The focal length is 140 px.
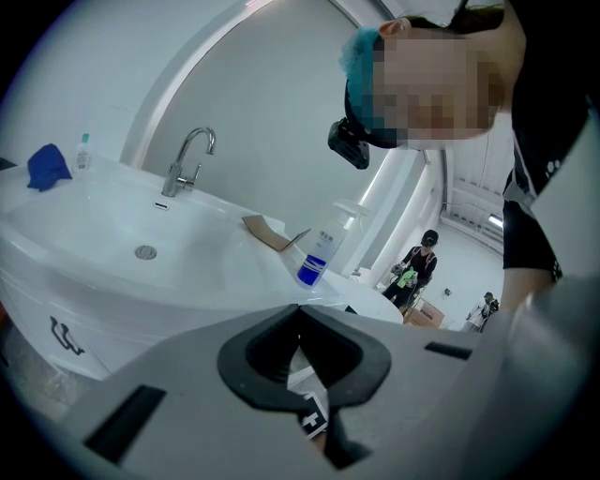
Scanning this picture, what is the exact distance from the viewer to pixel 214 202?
20.14 inches

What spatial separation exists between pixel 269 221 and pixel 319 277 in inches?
15.84

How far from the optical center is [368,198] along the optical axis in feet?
4.27

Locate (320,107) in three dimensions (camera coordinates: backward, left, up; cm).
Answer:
(-71.0, -13.7, 82.7)

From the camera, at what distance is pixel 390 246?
78.29 inches

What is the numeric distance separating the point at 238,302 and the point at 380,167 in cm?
160.8

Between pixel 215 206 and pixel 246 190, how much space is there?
29.0cm

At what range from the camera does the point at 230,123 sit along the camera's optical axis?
551 millimetres

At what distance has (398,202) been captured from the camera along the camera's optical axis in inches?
66.71

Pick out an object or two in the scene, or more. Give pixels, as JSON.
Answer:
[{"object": "basin", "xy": [112, 245]}]

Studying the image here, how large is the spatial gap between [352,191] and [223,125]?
1081 millimetres

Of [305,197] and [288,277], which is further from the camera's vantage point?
[305,197]

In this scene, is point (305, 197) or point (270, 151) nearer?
point (270, 151)

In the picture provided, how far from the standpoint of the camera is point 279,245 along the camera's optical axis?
0.52m

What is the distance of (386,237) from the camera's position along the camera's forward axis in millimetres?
1940

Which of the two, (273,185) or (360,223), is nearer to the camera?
(360,223)

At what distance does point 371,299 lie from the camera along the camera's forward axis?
3.699 ft

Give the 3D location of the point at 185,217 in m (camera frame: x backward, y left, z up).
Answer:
(-0.381, 0.364, 0.060)
